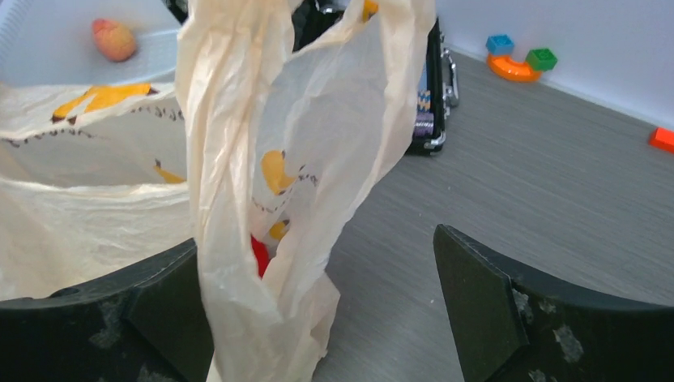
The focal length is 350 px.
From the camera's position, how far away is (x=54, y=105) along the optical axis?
0.196m

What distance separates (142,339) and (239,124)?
0.056 m

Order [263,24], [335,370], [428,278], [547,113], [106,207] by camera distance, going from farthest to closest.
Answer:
[547,113] → [428,278] → [335,370] → [106,207] → [263,24]

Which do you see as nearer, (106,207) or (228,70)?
(228,70)

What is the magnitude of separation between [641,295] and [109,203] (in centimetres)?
50.0

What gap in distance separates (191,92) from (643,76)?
640 mm

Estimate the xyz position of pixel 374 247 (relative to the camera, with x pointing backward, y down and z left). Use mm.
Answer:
(-419, 68, -45)

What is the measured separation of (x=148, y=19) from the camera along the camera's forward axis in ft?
2.088

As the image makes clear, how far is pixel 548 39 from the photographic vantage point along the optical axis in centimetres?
53.4

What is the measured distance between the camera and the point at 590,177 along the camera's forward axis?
459mm

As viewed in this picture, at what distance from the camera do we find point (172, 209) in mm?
175

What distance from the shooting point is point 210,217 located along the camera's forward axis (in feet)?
0.312

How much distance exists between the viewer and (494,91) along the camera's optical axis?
552mm

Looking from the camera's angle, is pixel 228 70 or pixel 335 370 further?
pixel 335 370

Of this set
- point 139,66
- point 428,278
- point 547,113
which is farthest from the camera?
point 139,66

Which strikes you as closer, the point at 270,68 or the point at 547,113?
the point at 270,68

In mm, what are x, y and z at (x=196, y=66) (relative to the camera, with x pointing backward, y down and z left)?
(-91, -33, 37)

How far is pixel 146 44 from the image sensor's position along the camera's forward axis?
2.119ft

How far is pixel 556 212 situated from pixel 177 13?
0.485 metres

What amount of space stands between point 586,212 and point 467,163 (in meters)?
0.156

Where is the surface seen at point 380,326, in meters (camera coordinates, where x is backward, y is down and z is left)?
(-0.370, 0.144, -0.046)

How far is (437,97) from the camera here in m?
0.495

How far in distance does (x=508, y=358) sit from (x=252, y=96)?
0.092m
